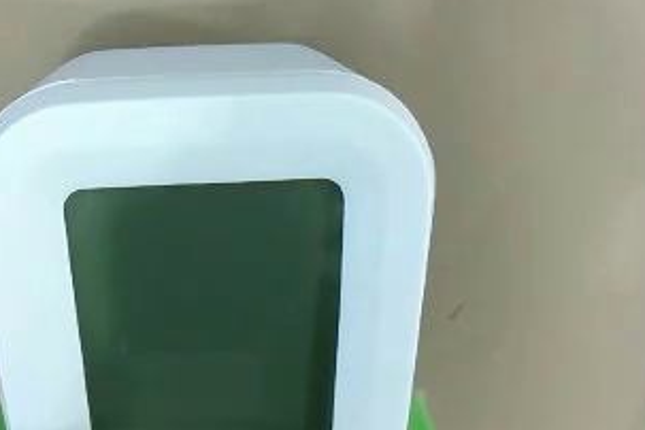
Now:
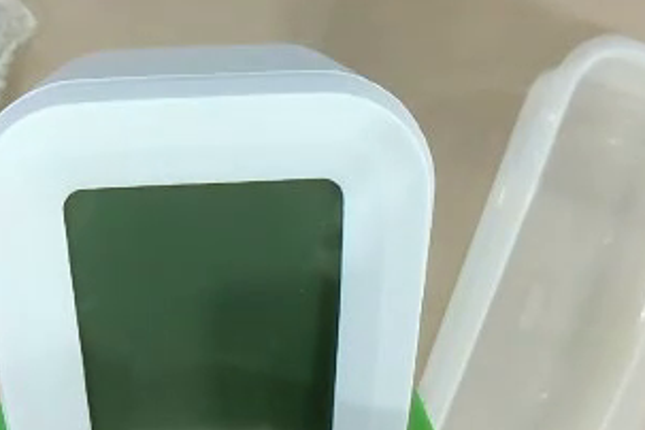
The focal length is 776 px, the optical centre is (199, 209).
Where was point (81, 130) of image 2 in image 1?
moved
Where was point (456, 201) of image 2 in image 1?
out of view
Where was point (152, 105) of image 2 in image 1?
moved
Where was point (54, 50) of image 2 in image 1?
out of view
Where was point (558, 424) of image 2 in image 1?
out of view
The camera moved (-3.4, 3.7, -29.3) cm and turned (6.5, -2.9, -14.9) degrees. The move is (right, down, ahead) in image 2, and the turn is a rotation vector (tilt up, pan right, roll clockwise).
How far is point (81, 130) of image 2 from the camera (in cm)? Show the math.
Same point in image 1: it moved, so can't triangulate
Depth by eye ≈ 9.6 cm
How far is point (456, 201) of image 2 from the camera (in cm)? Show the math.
Same point in image 1: out of view, so can't triangulate
Depth by eye ≈ 45.6 cm
